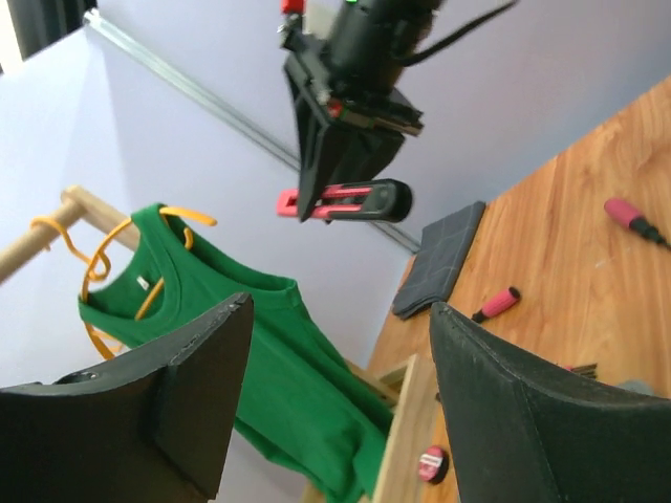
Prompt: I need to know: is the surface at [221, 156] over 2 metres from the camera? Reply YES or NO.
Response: NO

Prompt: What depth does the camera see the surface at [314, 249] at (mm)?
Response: 954 millimetres

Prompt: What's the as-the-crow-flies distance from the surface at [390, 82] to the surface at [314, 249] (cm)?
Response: 70.2 centimetres

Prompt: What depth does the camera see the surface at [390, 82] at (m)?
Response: 0.267 metres

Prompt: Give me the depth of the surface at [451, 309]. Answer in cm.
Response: 12.7 centimetres

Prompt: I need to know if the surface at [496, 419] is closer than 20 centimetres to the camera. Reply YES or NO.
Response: YES

